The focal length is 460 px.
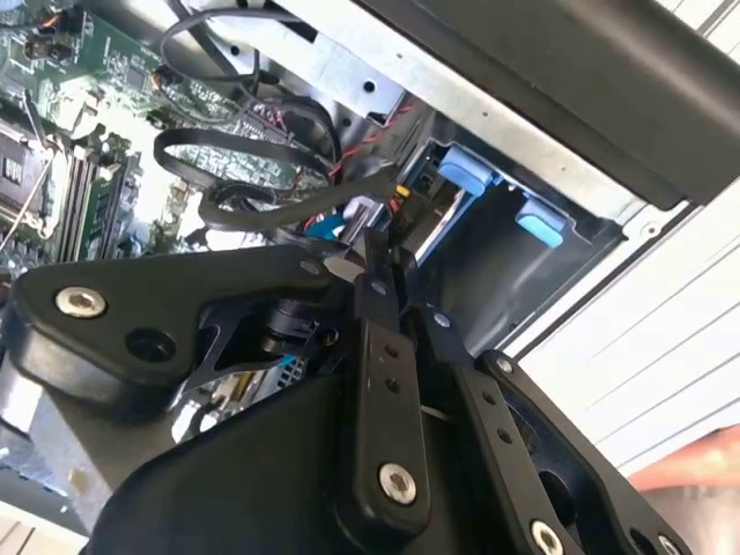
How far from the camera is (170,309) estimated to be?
0.082m

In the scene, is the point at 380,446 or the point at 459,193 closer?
the point at 380,446

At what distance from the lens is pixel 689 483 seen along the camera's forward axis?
56.1cm

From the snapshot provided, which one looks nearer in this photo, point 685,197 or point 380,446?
point 380,446

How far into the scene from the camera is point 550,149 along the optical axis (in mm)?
129

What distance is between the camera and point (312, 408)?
0.082 metres

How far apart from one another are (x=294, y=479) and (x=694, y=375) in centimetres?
39.9

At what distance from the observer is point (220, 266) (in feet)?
0.326

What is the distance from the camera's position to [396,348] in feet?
0.318

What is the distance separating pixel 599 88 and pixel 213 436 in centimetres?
12.1

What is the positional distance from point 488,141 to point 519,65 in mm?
21

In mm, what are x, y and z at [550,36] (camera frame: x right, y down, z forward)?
(46, -60, 114)

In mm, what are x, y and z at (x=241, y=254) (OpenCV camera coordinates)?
(-30, -5, 107)

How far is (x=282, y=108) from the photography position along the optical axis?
275mm

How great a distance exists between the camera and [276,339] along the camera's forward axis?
11.5cm

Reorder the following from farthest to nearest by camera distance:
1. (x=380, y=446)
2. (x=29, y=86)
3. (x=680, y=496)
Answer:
(x=680, y=496), (x=29, y=86), (x=380, y=446)

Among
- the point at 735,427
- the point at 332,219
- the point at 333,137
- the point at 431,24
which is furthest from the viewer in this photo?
the point at 735,427

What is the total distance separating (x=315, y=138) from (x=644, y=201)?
0.211 m

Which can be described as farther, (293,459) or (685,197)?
(685,197)

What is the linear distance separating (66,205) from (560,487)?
1.256 ft

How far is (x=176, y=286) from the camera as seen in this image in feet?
0.288

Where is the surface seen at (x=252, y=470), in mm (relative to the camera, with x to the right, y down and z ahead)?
(-17, 28, 66)

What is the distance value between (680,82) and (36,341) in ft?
0.493
